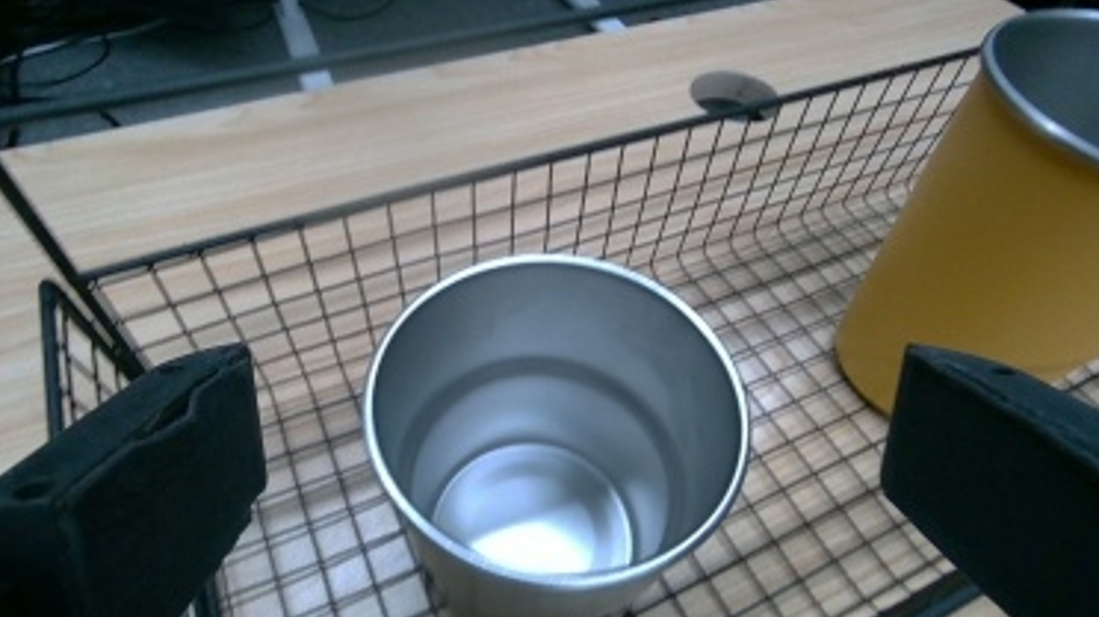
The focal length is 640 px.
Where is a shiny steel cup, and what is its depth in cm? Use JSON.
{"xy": [556, 408], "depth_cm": 19.8}
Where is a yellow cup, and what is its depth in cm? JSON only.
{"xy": [1002, 273], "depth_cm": 16.6}
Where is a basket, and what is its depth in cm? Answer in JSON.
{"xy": [745, 615], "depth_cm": 18.6}
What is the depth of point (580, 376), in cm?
18.6
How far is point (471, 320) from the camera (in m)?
0.16
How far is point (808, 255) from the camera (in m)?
0.28
